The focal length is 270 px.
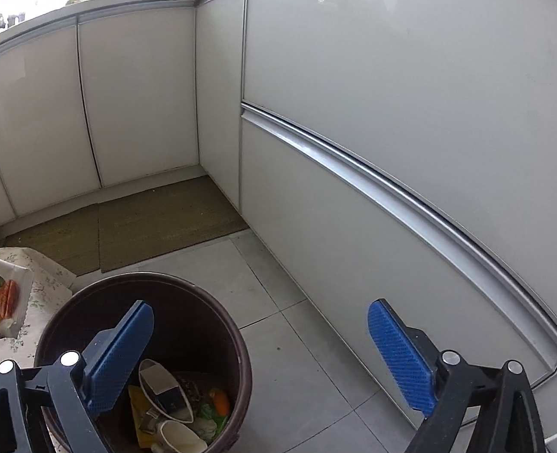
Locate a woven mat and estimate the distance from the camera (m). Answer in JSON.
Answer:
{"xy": [159, 224], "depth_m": 0.824}

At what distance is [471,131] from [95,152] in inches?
39.58

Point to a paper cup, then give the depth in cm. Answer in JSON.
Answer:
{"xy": [181, 437], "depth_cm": 28.5}

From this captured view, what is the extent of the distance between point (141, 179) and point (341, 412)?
99.7cm

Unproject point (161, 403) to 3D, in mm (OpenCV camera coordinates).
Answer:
(-183, 285, 326)

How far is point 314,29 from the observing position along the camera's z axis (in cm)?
30.8

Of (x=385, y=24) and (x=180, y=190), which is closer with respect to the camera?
(x=385, y=24)

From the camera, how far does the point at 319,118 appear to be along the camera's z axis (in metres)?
0.371

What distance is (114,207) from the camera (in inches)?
34.27

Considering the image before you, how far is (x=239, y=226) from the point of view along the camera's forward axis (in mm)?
859

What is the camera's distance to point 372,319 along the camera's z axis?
0.344ft

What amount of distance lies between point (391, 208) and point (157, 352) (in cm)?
43.4

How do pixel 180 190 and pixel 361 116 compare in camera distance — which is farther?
pixel 180 190

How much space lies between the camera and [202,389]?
430mm

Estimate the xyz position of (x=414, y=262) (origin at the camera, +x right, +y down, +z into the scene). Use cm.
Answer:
(16.6, 4.3, 29.1)

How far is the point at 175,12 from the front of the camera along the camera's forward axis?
2.000ft

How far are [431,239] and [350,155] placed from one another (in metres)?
0.157

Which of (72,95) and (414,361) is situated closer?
(414,361)

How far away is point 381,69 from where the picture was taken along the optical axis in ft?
0.824

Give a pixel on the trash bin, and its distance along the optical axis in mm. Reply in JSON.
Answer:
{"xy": [219, 319], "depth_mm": 279}
